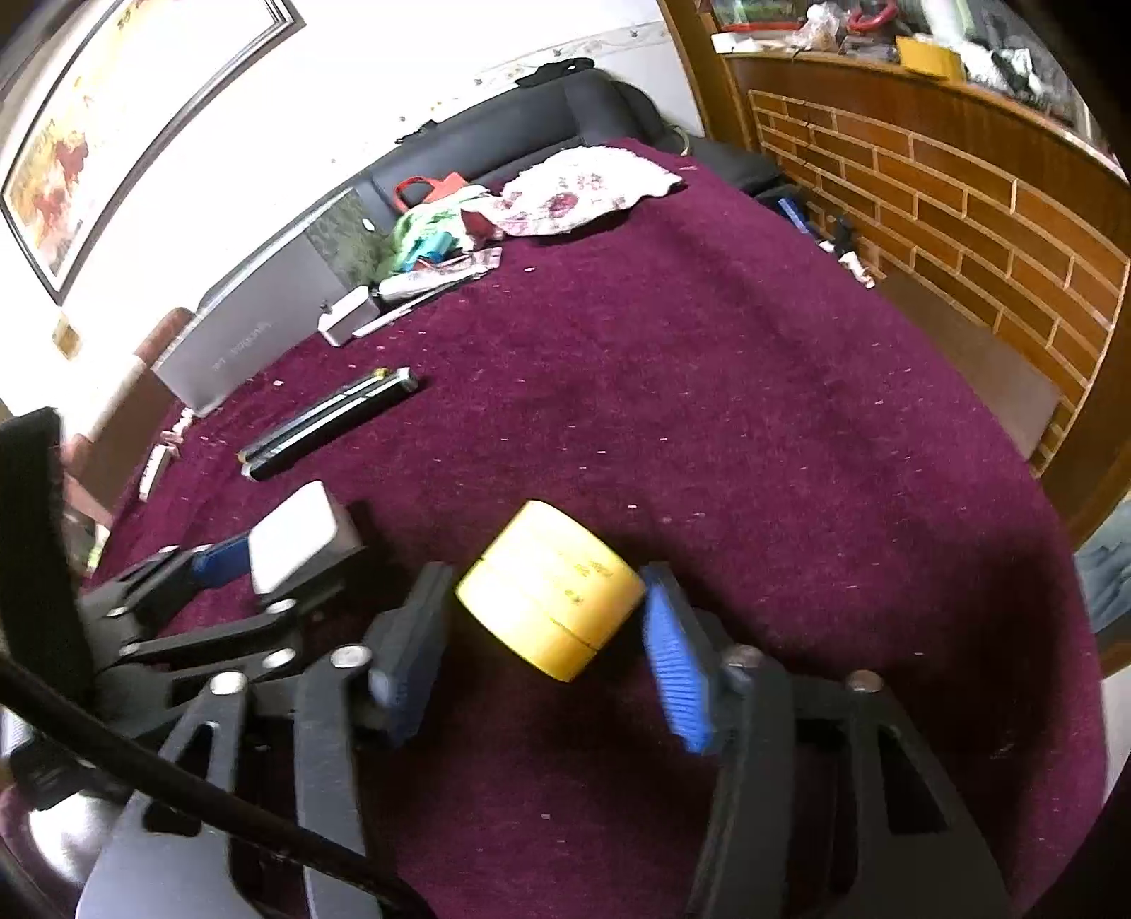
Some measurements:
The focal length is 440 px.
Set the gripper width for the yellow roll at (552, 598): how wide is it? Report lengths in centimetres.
Measured across, the yellow roll at (552, 598) comes to 3.7 cm.
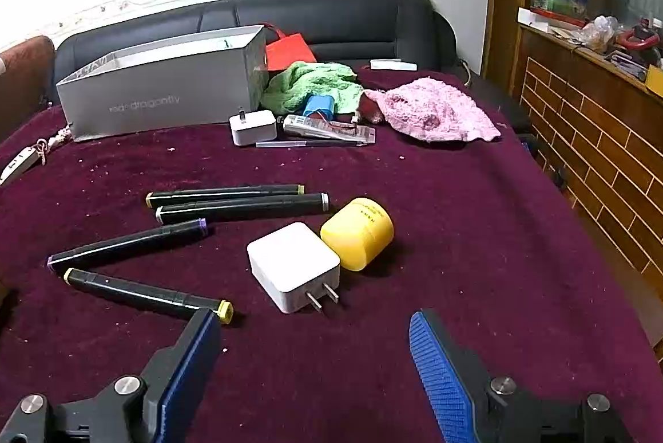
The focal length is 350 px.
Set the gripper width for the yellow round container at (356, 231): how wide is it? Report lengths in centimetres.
Measured across, the yellow round container at (356, 231) comes to 4.2 cm.
